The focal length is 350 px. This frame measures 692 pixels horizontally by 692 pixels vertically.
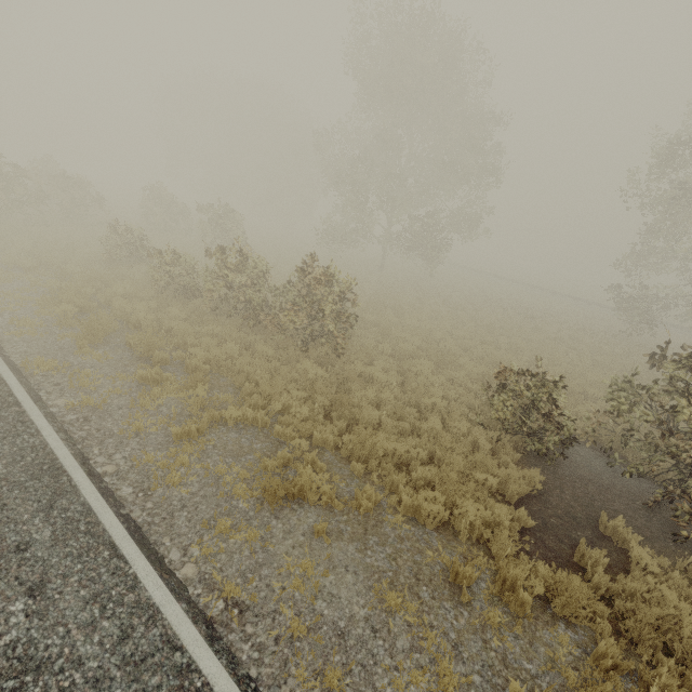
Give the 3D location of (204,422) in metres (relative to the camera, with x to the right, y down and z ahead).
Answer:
(-2.86, 1.54, 7.00)

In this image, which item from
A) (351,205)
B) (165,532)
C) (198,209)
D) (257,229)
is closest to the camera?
(165,532)

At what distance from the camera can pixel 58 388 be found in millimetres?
7199

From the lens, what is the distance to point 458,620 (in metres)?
4.52

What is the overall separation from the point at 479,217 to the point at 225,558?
26.0 metres

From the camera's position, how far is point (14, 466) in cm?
509

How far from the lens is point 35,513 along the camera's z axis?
4.51 metres

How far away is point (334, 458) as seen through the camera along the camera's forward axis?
6996 millimetres

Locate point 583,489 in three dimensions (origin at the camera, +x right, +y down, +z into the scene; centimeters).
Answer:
(546, 329, 796)

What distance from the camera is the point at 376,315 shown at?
16.6 metres

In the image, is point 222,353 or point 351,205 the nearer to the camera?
point 222,353

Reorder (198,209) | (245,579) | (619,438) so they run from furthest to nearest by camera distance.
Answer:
(198,209) > (619,438) > (245,579)

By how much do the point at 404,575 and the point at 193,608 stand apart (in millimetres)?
2784

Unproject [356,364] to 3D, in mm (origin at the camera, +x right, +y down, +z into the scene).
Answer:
(306, 563, 10297)

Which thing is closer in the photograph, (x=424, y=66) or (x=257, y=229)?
(x=424, y=66)

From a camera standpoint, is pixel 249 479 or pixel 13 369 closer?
pixel 249 479

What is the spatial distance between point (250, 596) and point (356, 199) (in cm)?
2587

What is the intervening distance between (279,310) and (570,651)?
378 inches

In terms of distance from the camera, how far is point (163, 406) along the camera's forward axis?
738cm
